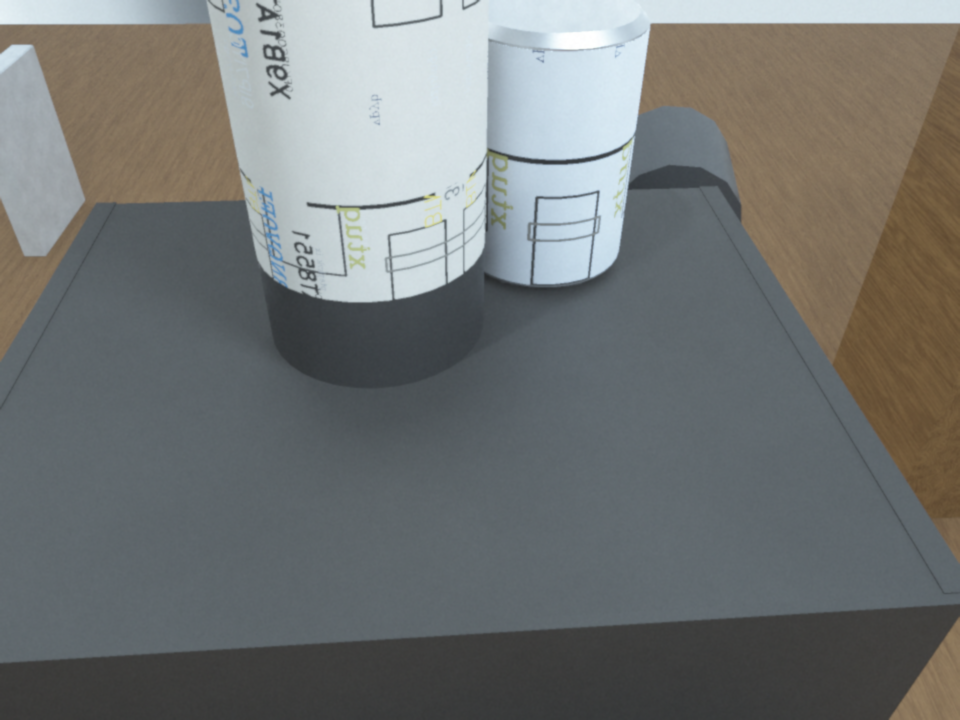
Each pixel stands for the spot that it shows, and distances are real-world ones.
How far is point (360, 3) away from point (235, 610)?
0.172 meters

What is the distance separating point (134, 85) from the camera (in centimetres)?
410.7

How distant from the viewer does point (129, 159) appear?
345.8 centimetres

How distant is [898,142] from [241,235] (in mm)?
3964

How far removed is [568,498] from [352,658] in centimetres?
8.4

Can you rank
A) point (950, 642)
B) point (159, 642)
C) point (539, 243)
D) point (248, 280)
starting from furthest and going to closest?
point (950, 642) → point (248, 280) → point (539, 243) → point (159, 642)

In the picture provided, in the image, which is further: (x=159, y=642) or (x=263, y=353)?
(x=263, y=353)

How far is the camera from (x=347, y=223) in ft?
0.849

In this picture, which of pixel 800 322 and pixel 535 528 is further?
pixel 800 322

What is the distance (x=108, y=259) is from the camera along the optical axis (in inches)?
14.61

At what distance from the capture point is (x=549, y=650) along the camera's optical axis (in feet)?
0.766

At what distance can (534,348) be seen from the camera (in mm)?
324

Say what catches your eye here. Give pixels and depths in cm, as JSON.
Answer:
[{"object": "can", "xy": [559, 136], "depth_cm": 30.6}]

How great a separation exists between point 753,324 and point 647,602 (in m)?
0.150

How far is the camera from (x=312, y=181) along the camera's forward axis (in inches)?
9.87

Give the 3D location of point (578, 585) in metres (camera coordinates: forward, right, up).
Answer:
(0.237, 0.029, -0.067)

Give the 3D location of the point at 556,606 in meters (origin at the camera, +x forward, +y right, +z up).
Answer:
(0.232, 0.022, -0.071)

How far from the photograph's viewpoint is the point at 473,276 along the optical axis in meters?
0.301
